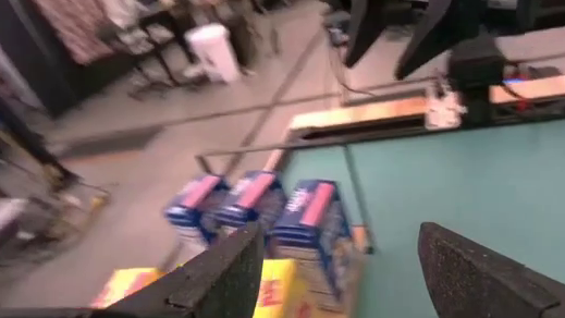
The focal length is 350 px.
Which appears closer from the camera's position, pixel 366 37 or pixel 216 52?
pixel 366 37

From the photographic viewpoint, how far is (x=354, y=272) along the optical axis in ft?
1.26

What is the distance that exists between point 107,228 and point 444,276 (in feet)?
8.96

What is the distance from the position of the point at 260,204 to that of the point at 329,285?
0.354ft

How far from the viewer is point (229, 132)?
3148mm

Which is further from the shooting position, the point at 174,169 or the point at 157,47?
the point at 157,47

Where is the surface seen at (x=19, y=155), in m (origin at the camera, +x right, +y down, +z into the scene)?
(-2.328, -0.029, 3.295)

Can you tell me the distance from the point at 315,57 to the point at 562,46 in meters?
2.39

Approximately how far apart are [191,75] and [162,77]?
61.5cm

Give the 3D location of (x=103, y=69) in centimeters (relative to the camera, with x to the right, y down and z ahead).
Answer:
(-260.1, -130.9, 542.0)

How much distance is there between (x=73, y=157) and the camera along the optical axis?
3.91m

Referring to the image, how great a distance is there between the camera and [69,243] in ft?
8.11

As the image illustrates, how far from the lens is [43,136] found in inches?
193.08

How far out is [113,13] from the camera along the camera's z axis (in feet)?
14.93

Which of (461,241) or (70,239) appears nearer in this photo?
(461,241)

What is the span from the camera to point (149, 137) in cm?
365.8

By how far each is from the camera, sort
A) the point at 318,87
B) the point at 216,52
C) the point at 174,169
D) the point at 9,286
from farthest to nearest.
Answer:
1. the point at 216,52
2. the point at 318,87
3. the point at 174,169
4. the point at 9,286

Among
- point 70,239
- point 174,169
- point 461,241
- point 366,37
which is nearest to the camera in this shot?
point 461,241

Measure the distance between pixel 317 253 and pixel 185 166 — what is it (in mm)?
2681

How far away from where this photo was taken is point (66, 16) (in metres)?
4.68

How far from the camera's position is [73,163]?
12.326 feet

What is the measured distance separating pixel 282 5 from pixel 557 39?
4225 millimetres

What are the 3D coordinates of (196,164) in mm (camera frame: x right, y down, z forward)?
(-666, 50, 2824)
